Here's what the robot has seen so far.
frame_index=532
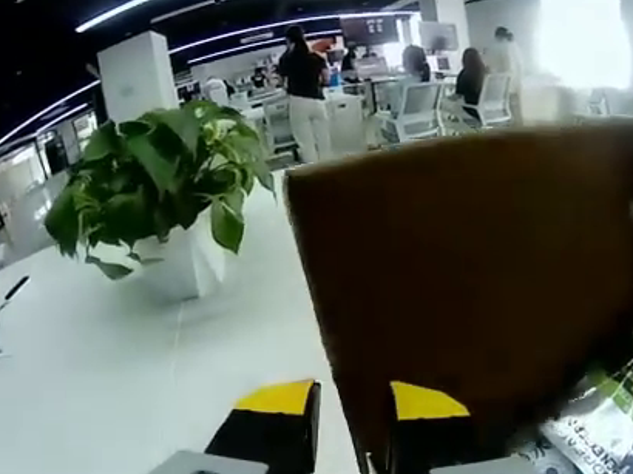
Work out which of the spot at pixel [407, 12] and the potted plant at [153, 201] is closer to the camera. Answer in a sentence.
Measured from the camera, the closer of the spot at pixel [407, 12] and the potted plant at [153, 201] is the potted plant at [153, 201].
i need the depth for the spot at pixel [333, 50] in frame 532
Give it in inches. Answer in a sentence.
The spot at pixel [333, 50] in frame 532 is at a depth of 207.2 in.
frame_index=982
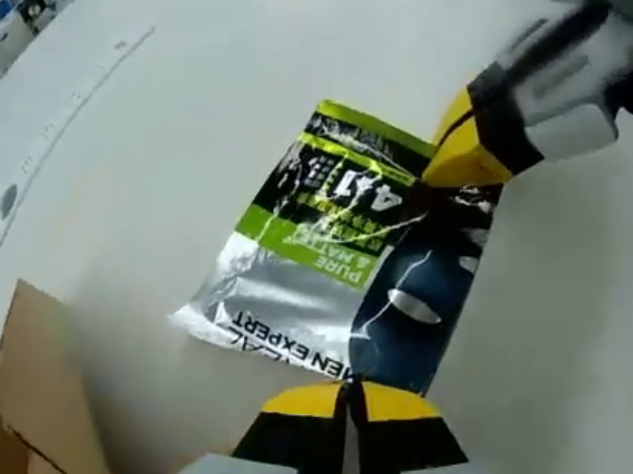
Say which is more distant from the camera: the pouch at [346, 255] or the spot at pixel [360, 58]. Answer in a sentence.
Of the pouch at [346, 255] and the spot at pixel [360, 58], the camera is farther from the spot at pixel [360, 58].
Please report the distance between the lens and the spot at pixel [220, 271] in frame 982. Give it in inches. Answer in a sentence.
The distance between the lens and the spot at pixel [220, 271] in frame 982 is 6.4 in.
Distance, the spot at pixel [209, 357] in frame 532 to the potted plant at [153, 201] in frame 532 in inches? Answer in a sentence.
The straight-line distance between the spot at pixel [209, 357] in frame 532 and the potted plant at [153, 201] in frame 532 is 8.0 in.
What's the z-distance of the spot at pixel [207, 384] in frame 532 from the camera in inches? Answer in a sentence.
The camera's distance to the spot at pixel [207, 384] in frame 532 comes out to 13.2 in.
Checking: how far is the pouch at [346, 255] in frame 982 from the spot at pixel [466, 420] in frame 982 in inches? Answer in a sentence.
Taking depth into account, the pouch at [346, 255] in frame 982 and the spot at pixel [466, 420] in frame 982 are 3.9 in apart.
